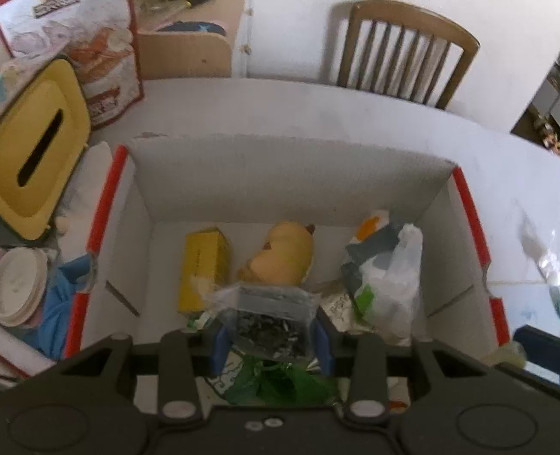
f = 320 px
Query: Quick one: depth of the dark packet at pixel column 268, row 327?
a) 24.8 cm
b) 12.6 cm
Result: b) 12.6 cm
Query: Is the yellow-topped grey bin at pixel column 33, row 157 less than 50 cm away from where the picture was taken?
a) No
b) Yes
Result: b) Yes
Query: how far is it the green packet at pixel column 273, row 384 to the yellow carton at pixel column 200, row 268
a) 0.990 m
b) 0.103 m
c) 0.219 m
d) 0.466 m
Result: b) 0.103 m
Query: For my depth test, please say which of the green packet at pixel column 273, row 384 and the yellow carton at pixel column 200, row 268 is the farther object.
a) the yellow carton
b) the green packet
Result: a) the yellow carton
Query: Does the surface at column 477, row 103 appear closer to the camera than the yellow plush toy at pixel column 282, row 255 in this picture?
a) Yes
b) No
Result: b) No
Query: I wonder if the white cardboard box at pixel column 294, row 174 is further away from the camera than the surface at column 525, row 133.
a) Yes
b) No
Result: b) No
